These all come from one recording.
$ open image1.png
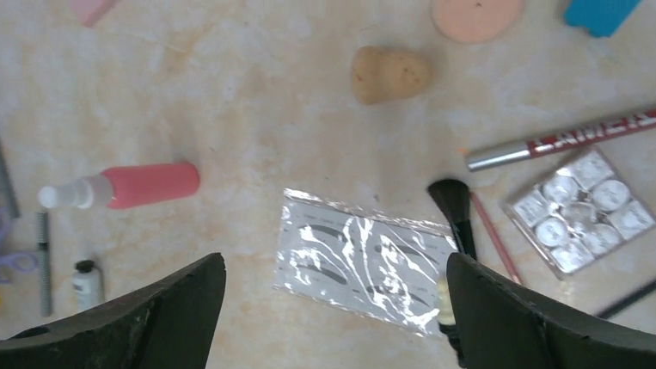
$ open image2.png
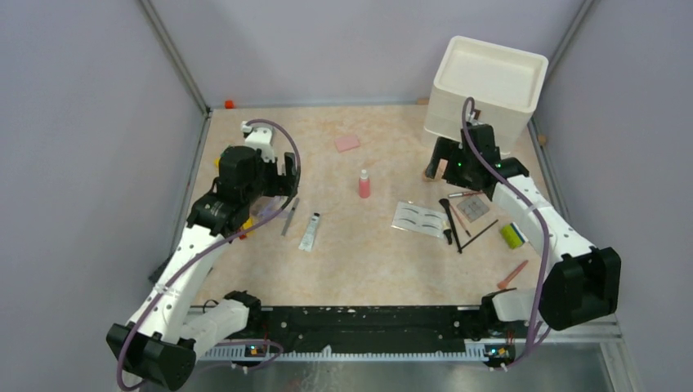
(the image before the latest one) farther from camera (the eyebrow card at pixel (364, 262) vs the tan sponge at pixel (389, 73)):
the eyebrow card
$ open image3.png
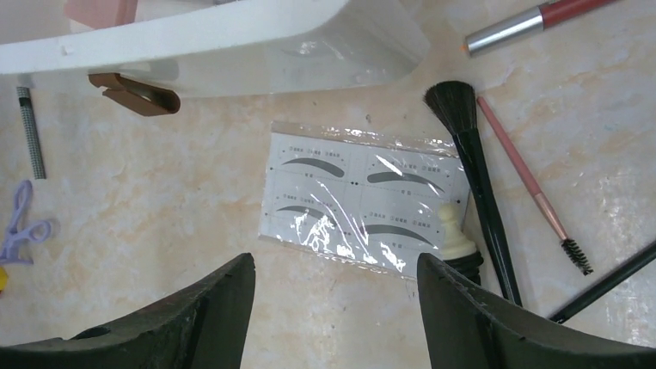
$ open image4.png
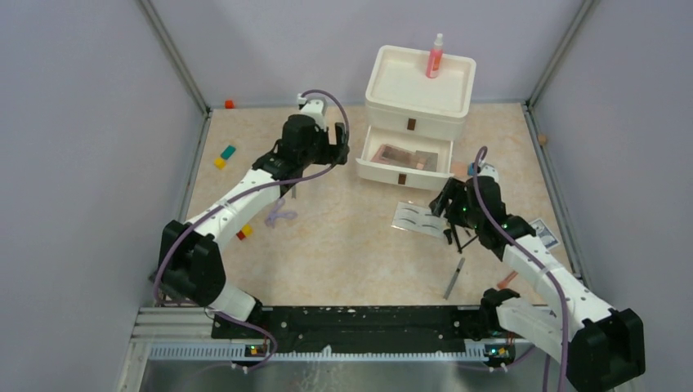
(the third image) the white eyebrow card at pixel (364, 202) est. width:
93 millimeters
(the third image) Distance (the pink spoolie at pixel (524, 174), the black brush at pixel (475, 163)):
29 millimeters
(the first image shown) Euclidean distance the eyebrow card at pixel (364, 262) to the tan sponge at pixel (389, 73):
149 millimeters
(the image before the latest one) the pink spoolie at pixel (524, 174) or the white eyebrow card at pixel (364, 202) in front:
the pink spoolie
